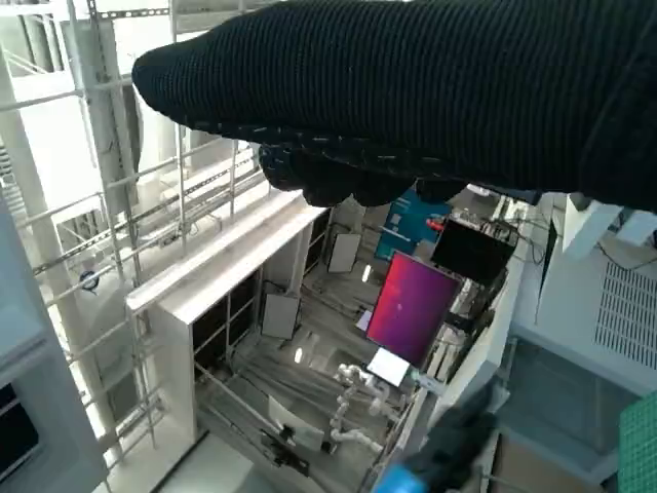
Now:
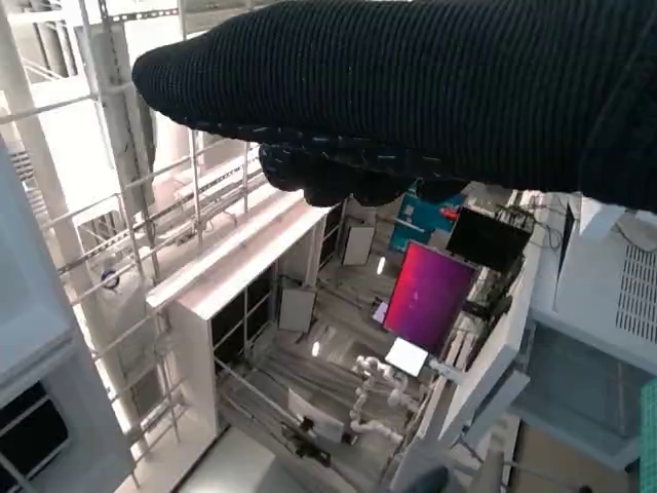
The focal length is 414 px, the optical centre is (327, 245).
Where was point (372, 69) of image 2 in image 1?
moved
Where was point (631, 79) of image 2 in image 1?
on the gripper
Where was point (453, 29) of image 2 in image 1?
on the gripper
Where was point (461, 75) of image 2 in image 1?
on the gripper
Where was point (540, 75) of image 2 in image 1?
on the gripper
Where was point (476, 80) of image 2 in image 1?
on the gripper
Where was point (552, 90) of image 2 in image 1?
on the gripper
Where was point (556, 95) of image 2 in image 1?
on the gripper
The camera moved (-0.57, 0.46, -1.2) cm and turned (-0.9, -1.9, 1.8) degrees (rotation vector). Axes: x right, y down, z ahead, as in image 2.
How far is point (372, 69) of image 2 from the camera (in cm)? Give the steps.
Same point in image 1: it moved, so can't triangulate
Depth ≈ 6.6 cm
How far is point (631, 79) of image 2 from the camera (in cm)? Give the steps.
Same point in image 1: it moves with the camera, so can't triangulate
Depth ≈ 5.1 cm
